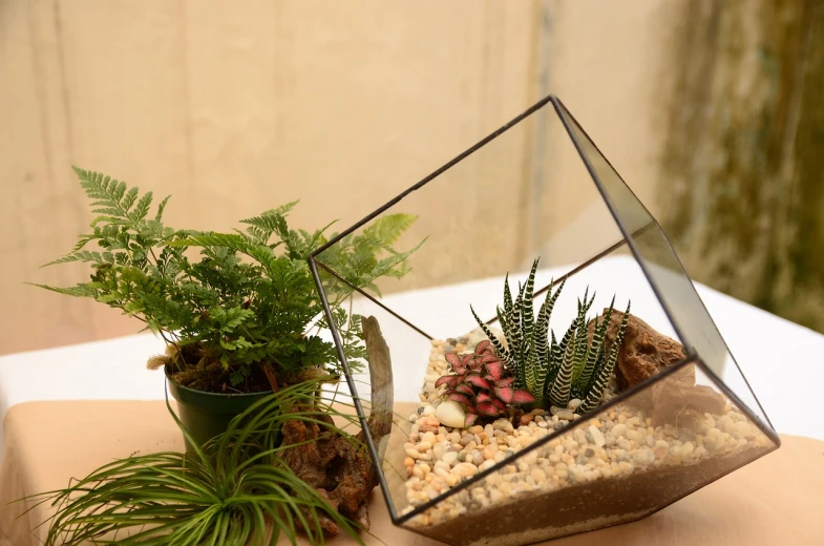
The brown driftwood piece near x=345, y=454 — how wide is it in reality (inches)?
about 2.9 in

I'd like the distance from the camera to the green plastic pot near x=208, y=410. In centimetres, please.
about 87.7 cm

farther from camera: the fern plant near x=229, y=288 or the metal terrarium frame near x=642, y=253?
the fern plant

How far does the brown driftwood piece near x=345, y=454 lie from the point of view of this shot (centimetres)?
about 86.0 cm

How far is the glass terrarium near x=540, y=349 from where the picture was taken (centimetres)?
about 85.5 cm

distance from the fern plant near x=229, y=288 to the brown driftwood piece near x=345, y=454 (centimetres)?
about 16.0 cm

